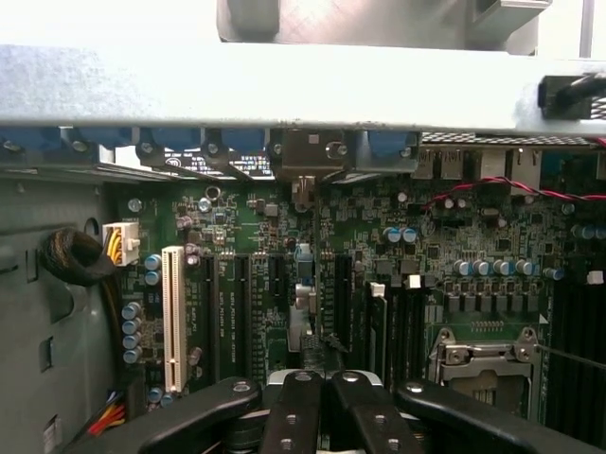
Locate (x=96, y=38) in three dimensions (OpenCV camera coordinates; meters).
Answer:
(-0.129, -0.121, 0.230)

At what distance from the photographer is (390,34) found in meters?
0.239

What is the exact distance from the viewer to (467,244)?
23.5cm

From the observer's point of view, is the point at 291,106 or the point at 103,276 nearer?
the point at 291,106

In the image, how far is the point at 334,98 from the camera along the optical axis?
7.7 cm

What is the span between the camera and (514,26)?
22.4 centimetres

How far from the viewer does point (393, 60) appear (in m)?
0.076

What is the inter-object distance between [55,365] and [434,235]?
217 millimetres

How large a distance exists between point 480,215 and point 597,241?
0.266 ft

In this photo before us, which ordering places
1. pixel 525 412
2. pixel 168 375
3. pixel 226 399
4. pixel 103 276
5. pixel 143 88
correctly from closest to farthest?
pixel 143 88
pixel 226 399
pixel 103 276
pixel 168 375
pixel 525 412

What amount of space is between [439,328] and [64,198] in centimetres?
22.6

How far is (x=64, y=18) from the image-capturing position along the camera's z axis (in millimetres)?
229

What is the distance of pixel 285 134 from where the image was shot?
113 mm

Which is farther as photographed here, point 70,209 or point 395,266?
point 395,266

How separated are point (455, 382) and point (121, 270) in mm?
222

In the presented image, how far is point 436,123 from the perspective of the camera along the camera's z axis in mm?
79

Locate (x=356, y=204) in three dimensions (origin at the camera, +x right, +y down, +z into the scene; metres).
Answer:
(0.033, -0.016, 0.230)

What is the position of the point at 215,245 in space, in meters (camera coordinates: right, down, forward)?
(-0.053, 0.009, 0.227)

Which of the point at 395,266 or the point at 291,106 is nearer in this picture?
the point at 291,106

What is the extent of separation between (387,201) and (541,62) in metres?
0.153

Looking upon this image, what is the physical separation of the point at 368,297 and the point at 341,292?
0.017 meters

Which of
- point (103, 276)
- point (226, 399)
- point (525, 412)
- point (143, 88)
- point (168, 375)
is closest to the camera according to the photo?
point (143, 88)

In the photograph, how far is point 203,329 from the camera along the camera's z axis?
230 millimetres
